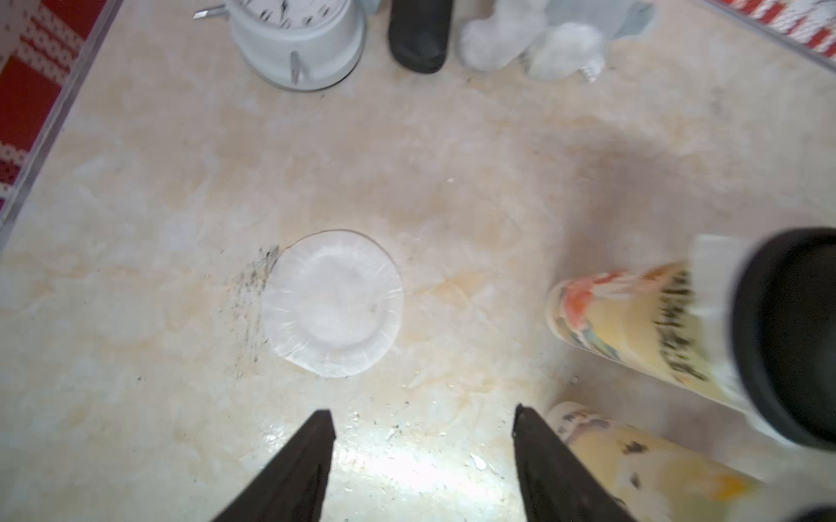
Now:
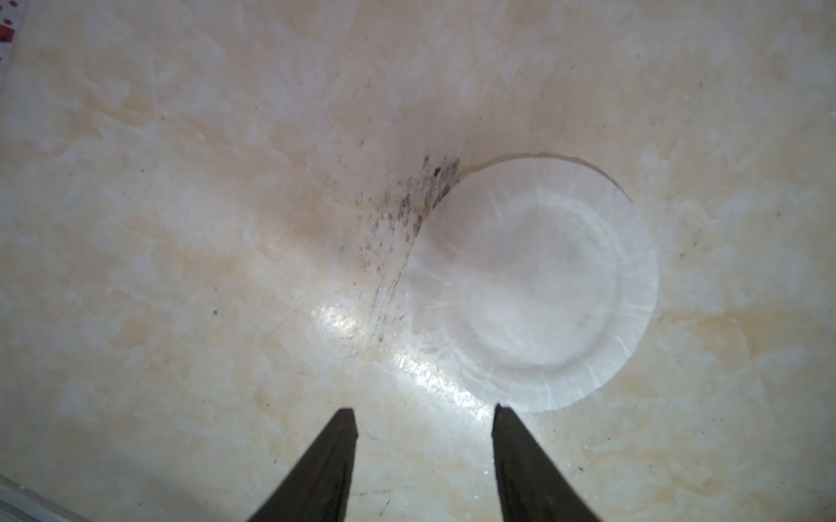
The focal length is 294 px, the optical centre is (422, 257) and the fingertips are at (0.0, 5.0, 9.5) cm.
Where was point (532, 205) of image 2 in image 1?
[322, 256]
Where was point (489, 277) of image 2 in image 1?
[312, 301]
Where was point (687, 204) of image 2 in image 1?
[402, 234]
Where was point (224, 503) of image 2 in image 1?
out of view
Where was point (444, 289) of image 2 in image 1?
[287, 315]
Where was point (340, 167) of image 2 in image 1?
[212, 267]
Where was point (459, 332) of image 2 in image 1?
[302, 337]
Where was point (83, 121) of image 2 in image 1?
[43, 285]
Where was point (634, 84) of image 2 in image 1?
[354, 190]
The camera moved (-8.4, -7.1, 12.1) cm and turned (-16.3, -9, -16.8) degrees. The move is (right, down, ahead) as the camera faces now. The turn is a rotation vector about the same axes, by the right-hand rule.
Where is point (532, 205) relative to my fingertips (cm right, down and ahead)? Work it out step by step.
Match in image 1: (322, 256)
Lens distortion: small
With the camera's turn undone = (322, 256) rotated by (16.3, 9, 16.8) degrees = (384, 150)
Disparity in x = 384 − 532 = -148 px
Pixels from centre = 384 − 422 = -38 px
Depth = (focal length × move right − pixels from centre × move ahead) / disparity = (294 × (-8.4) − (-38) × 12.1) / (-148) = (-2469.6 − (-459.8)) / (-148) = -2009.8 / (-148) = 13.6 cm
Right of the camera ≈ 5.1 cm
Down from the camera ≈ -2.2 cm
From the fingertips = (right, down, depth) − fingertips = (5.1, -2.2, 13.6) − (0.0, 5.0, 9.5) = (5.1, -7.2, 4.1) cm
Is that point where the fingertips would close? no
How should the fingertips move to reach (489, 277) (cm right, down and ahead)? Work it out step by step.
Match in image 1: (312, 301)
Lens distortion: small
With the camera's turn undone = (312, 301) rotated by (16.3, 9, 16.8) degrees = (365, 192)
Disparity in x = 365 − 489 = -124 px
Pixels from centre = 365 − 422 = -57 px
Depth = (focal length × move right − pixels from centre × move ahead) / disparity = (294 × (-8.4) − (-57) × 12.1) / (-124) = (-2469.6 − (-689.7)) / (-124) = -1779.9 / (-124) = 14.4 cm
Right of the camera = (x − centre x) × depth / focal length = (489 − 422) × 14.4 / 294 = 3.3 cm
Down from the camera = (y − centre y) × depth / focal length = (277 − 257) × 14.4 / 294 = 1.0 cm
From the fingertips = (right, down, depth) − fingertips = (3.3, 1.0, 14.4) − (0.0, 5.0, 9.5) = (3.3, -4.0, 4.9) cm
Is that point where the fingertips would close? no
